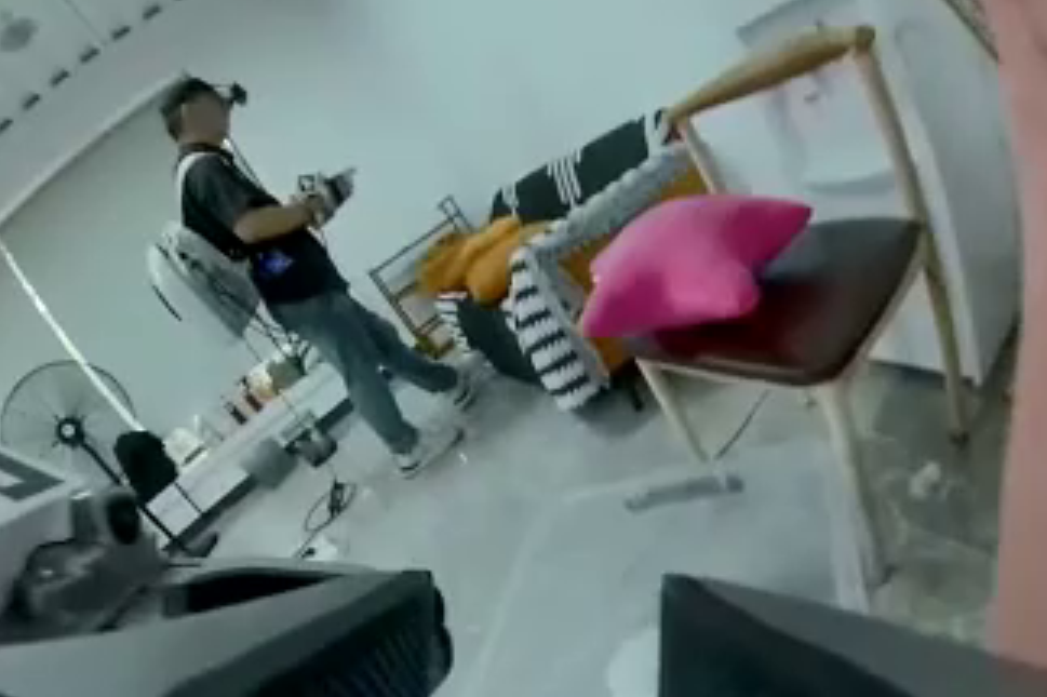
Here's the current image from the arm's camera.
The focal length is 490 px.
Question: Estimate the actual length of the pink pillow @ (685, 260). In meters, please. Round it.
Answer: 0.26 m or so.

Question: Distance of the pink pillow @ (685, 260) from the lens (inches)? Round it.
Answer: Its depth is about 22 in.

